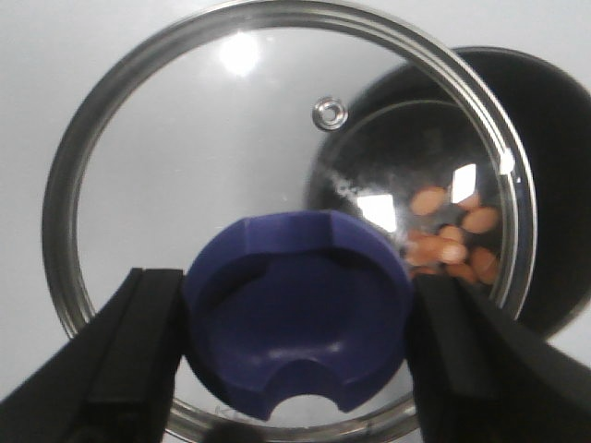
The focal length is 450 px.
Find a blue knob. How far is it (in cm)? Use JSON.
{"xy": [298, 297], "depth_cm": 10.1}
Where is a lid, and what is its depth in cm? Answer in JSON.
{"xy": [231, 119], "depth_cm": 32.7}
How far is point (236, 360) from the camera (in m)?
0.10
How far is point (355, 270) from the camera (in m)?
0.10
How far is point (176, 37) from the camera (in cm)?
14.6
